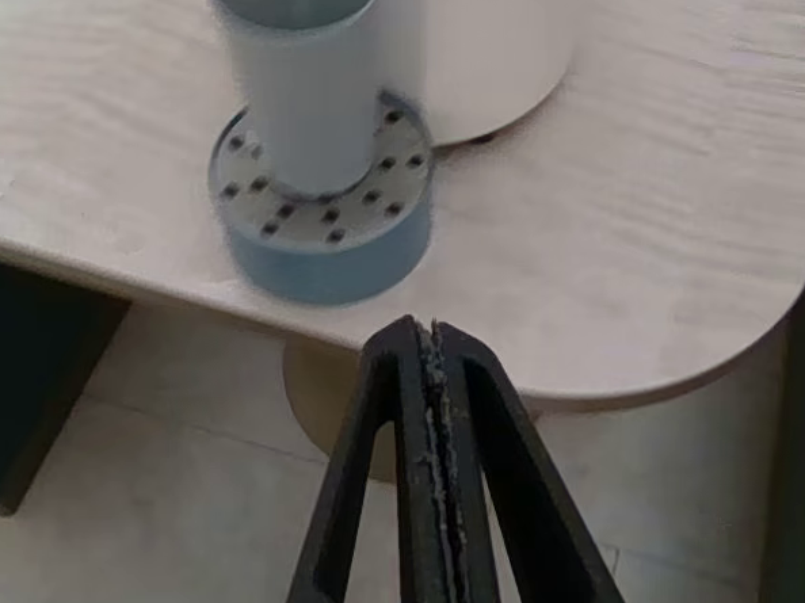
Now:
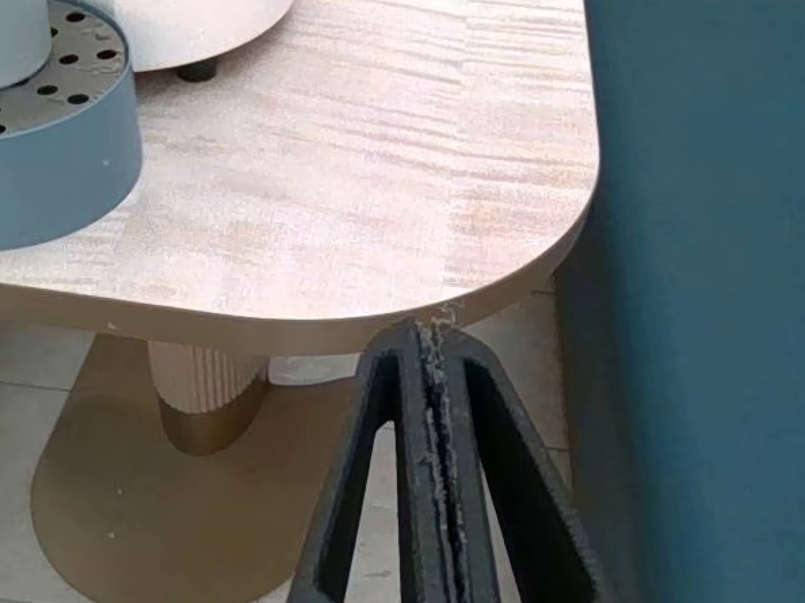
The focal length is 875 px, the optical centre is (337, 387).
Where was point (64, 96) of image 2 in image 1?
[382, 206]
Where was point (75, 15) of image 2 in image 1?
[394, 115]
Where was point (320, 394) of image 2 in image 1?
hidden
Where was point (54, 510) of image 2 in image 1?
[302, 372]
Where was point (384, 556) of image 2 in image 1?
[585, 450]
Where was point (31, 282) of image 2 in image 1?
[350, 337]
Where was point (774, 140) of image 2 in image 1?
out of view
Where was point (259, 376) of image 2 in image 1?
hidden
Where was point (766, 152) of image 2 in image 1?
out of view
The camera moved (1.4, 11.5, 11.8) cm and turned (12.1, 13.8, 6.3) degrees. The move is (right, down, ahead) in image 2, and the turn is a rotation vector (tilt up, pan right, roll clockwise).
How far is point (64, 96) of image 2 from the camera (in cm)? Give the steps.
Match in image 1: (382, 206)
Lens distortion: small
Without the rotation = (382, 206) rotated by (-12.1, -13.8, -6.3) degrees = (160, 400)
Parallax in y = 400 - 96 = 304 px
Pixels from centre = 400 - 387 = 13 px
Depth = (focal length · move down - pixels from centre · move ahead) / parallax = (875 · 11.5 - 13 · 11.8) / 304 = (10062.5 - 153.4) / 304 = 9909.1 / 304 = 32.6 cm
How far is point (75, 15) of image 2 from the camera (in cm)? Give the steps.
Match in image 1: (394, 115)
Lens distortion: small
Without the rotation = (394, 115) rotated by (-12.1, -13.8, -6.3) degrees = (164, 313)
Parallax in y = 313 - 15 = 298 px
Pixels from centre = 313 - 387 = -74 px
Depth = (focal length · move down - pixels from centre · move ahead) / parallax = (875 · 11.5 - (-74) · 11.8) / 298 = (10062.5 - (-873.2)) / 298 = 10935.7 / 298 = 36.7 cm
